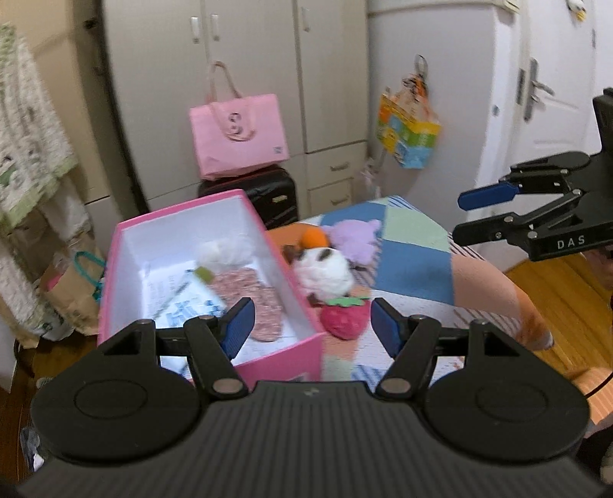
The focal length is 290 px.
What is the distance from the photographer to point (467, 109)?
0.761 m

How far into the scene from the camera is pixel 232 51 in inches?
33.51

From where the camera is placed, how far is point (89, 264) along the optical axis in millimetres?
864

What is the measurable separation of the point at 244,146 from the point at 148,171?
388 mm

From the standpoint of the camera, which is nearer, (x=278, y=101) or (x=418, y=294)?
(x=418, y=294)

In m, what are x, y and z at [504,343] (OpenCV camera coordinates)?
(0.064, 0.035, 0.073)

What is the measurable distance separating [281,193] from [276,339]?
729mm

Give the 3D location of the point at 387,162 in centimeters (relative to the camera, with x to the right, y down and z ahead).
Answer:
(36.8, -34.6, 128.6)

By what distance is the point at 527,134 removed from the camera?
2.450 ft

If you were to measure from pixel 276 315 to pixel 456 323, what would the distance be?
24.0 cm

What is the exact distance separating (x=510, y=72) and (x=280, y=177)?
2.894 feet

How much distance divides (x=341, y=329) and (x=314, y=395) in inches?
11.00

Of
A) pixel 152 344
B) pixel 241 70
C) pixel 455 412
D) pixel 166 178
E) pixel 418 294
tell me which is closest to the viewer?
pixel 455 412

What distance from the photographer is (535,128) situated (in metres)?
0.740

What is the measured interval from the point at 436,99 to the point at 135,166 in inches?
44.32

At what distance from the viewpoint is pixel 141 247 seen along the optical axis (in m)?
0.401

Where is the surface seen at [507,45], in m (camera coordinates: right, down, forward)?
(0.599, -0.576, 0.559)

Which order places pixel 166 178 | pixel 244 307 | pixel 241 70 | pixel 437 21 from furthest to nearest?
1. pixel 166 178
2. pixel 241 70
3. pixel 437 21
4. pixel 244 307

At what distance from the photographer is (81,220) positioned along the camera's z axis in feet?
3.012

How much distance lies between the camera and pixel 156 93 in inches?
31.70

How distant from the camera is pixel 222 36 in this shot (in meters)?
0.802

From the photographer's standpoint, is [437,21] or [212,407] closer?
[212,407]

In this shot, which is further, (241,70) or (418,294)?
(241,70)
